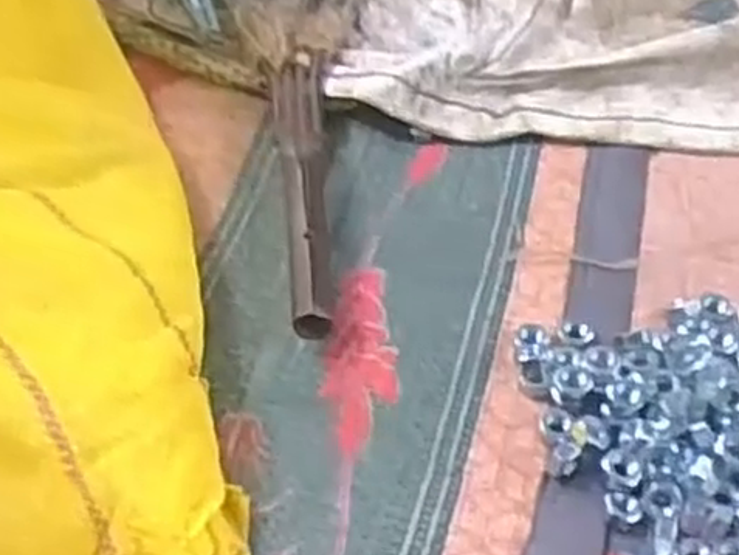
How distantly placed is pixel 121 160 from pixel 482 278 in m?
0.17

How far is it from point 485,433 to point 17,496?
0.555ft

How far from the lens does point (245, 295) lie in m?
0.46

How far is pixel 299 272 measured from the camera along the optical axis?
0.44 meters

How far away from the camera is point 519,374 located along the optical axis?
42.0 centimetres

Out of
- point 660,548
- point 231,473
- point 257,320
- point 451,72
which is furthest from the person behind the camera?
point 451,72

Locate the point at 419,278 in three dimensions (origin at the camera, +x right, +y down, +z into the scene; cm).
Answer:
(2.1, 0.0, 46.0)

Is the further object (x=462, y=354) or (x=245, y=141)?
(x=245, y=141)

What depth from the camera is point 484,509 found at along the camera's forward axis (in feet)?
1.26

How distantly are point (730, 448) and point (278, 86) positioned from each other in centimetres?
27.5

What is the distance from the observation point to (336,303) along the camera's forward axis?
1.485 feet

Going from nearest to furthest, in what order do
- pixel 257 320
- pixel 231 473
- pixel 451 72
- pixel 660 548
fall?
pixel 660 548 → pixel 231 473 → pixel 257 320 → pixel 451 72

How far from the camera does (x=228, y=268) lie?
1.567ft

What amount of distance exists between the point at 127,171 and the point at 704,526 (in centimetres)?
28.2

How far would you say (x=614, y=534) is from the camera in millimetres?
375

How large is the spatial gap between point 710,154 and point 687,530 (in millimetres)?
199

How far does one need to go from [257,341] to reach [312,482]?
0.234 ft

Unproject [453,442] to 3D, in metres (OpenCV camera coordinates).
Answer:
(0.032, 0.063, 0.405)

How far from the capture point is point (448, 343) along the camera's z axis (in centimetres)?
43.5

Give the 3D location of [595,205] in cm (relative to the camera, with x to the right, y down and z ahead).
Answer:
(10.2, -3.2, 48.0)

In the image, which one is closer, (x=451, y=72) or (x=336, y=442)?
(x=336, y=442)

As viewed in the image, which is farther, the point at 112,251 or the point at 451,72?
the point at 451,72

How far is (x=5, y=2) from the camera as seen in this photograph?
20.56 inches
